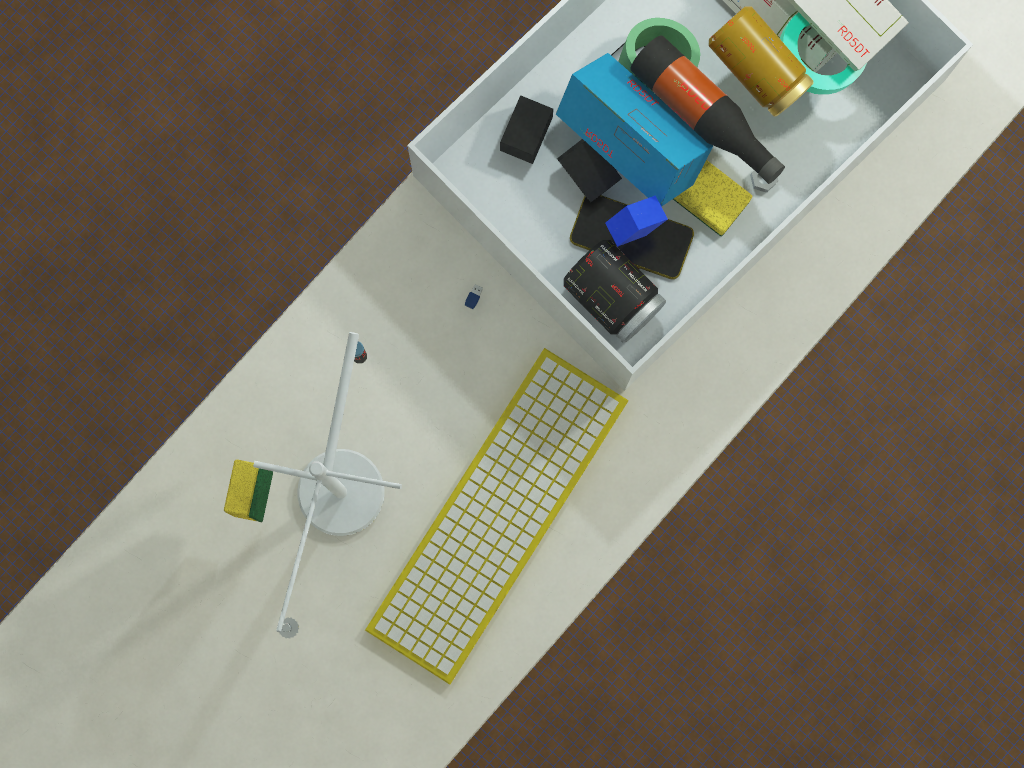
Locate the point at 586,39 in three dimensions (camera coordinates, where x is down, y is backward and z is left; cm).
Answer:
(-46.1, -278.0, -10.0)

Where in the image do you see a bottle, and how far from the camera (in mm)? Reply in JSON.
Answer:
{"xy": [702, 105], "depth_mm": 2606}

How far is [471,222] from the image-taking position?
2659 mm

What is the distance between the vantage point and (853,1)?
262.0 centimetres

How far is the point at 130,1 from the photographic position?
11.302 feet

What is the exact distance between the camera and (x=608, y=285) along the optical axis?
104.41 inches

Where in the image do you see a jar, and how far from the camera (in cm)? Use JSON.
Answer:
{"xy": [760, 61], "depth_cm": 259.1}

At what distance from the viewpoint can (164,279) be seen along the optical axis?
11.110ft

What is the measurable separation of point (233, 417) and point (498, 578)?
406 millimetres

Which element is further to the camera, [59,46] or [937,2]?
[59,46]

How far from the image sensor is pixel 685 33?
2730 mm

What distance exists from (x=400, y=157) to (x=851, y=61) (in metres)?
0.997

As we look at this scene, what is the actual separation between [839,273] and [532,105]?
461 mm

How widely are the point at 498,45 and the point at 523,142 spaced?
76.7 cm

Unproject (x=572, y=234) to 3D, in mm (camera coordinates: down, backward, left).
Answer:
(-197, -2738, -80)

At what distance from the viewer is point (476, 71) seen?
3432 millimetres

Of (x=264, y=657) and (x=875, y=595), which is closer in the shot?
(x=264, y=657)

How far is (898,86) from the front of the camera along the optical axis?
2773mm

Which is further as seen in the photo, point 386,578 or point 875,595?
point 875,595
